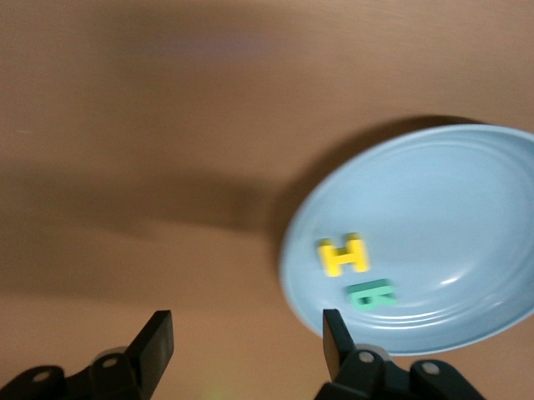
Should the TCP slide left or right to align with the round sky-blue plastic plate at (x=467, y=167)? Right
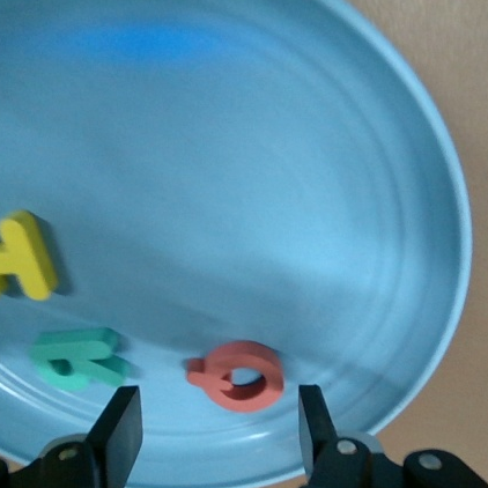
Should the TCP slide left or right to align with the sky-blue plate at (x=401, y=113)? Right
